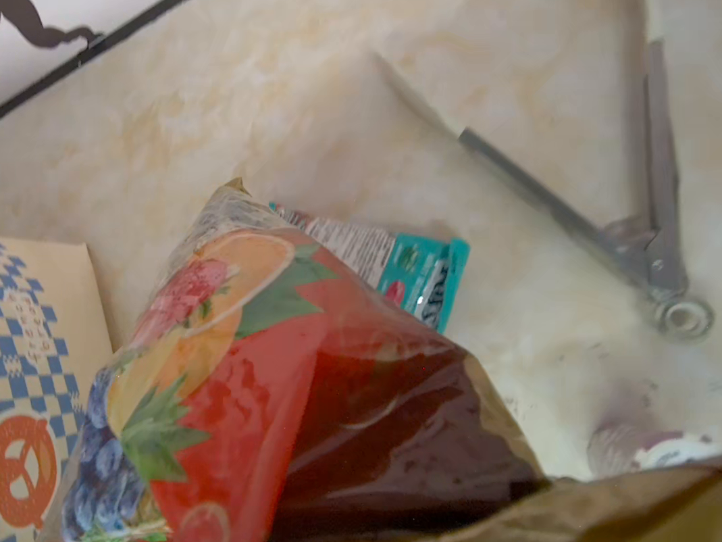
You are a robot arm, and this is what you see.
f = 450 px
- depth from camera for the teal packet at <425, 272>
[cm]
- 31.2 cm
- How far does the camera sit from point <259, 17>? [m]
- 0.408 m
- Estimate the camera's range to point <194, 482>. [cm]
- 7.1 cm
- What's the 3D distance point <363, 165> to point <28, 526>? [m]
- 0.302 m
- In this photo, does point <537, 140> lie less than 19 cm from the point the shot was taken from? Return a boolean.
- false
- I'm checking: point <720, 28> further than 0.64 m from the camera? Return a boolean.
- false
